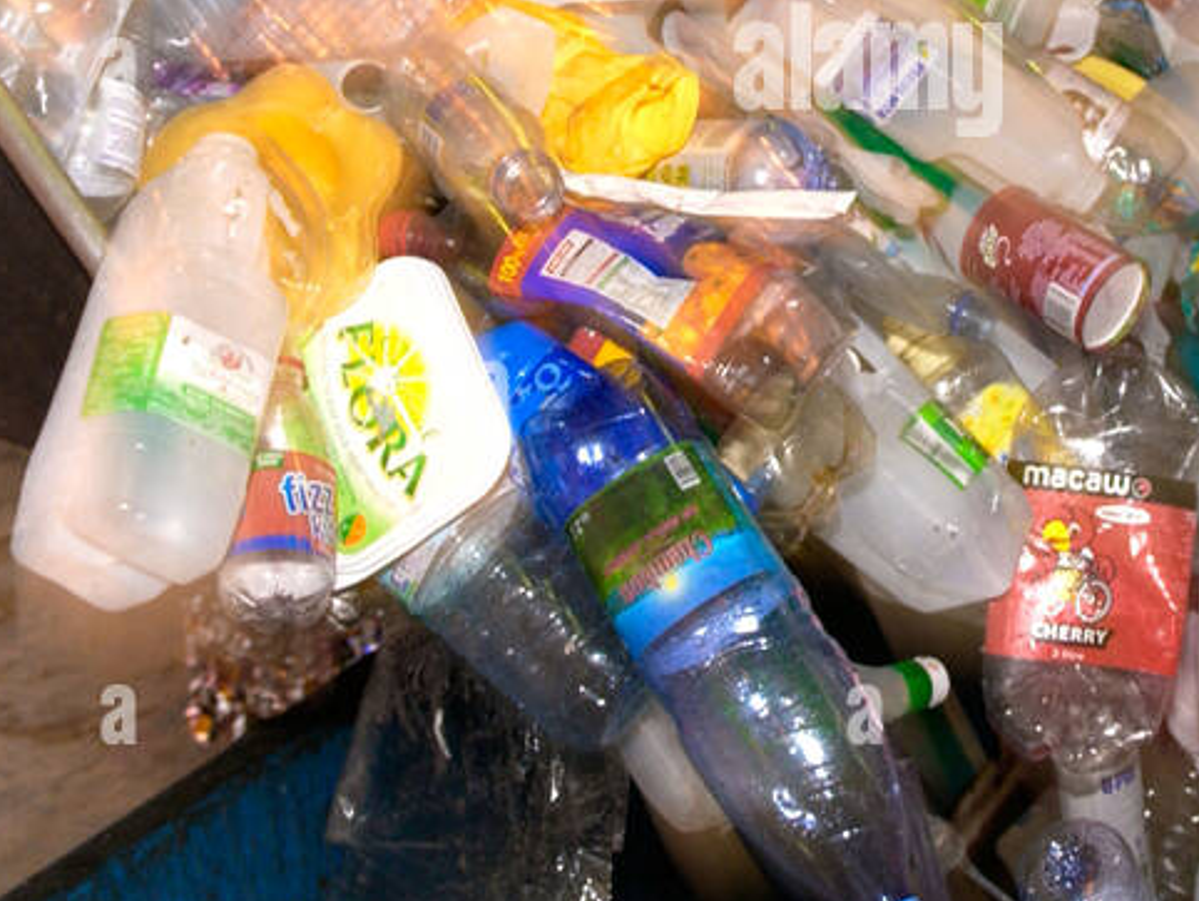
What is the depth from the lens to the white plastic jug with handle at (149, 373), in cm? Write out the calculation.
Opposite edges: (248, 142), (95, 609)
True size parallel to the image plane ≈ 36.4 cm
Size in the image = √((248 − 95)² + (609 − 142)²) = 491 px
Focal length ≈ 2240 px
Depth = focal length × true size ÷ size in the image = 2240 × 36.4 ÷ 491 = 166.1 cm
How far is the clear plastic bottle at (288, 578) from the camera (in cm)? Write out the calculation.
Opposite edges: (310, 398), (191, 731)
True size parallel to the image plane ≈ 27.1 cm
Size in the image = √((310 − 191)² + (731 − 398)²) = 354 px
Depth = focal length × true size ÷ size in the image = 2240 × 27.1 ÷ 354 = 171.5 cm
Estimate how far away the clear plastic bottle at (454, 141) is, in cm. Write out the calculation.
Opposite edges: (372, 59), (540, 226)
True size parallel to the image plane ≈ 21.3 cm
Size in the image = √((540 − 372)² + (226 − 59)²) = 237 px
Depth = focal length × true size ÷ size in the image = 2240 × 21.3 ÷ 237 = 201.3 cm
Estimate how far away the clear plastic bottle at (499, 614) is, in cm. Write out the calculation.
Opposite edges: (444, 527), (617, 745)
True size parallel to the image plane ≈ 22.4 cm
Size in the image = √((617 − 444)² + (745 − 527)²) = 278 px
Depth = focal length × true size ÷ size in the image = 2240 × 22.4 ÷ 278 = 180.5 cm
